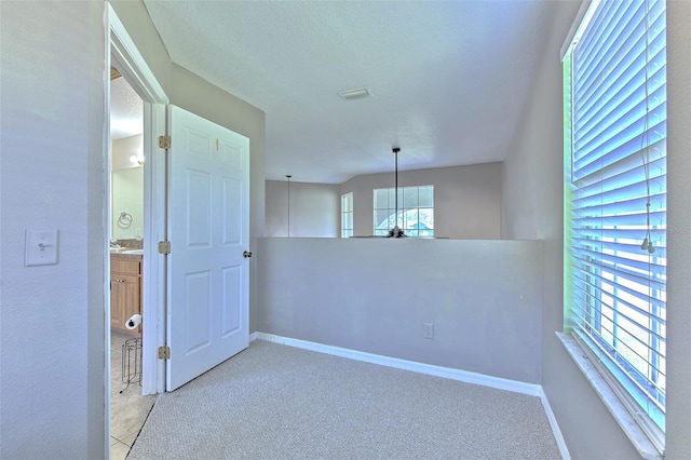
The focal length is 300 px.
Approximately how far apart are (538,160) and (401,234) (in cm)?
237

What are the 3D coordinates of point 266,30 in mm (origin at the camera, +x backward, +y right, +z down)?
(-1969, -515, -1292)

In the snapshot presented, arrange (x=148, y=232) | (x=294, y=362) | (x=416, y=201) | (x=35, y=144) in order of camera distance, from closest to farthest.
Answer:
(x=35, y=144) < (x=148, y=232) < (x=294, y=362) < (x=416, y=201)

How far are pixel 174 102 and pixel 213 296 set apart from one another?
159 centimetres

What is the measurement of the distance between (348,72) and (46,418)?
2.60 meters

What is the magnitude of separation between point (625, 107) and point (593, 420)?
1.14 meters

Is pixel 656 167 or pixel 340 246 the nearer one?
pixel 656 167

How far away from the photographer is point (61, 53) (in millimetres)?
1096

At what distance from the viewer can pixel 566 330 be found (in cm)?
157

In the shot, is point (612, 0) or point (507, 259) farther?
point (507, 259)

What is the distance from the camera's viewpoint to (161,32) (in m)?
2.06

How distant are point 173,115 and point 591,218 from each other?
2.58m

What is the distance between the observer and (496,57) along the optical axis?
2.19m

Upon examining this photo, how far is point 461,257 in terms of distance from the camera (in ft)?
7.98

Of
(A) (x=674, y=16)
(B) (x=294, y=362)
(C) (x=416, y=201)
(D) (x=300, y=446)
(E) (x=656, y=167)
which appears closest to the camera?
(A) (x=674, y=16)

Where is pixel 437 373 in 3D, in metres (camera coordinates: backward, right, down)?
(-2.48, 0.75, 1.17)

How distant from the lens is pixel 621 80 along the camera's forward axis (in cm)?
98

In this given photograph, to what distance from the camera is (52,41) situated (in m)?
1.07

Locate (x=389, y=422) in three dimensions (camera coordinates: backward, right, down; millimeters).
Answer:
(-1863, 268, 1183)

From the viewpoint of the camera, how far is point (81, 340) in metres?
1.17

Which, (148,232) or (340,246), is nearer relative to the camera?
(148,232)

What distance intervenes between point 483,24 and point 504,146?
304 centimetres

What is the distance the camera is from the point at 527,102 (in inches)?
109
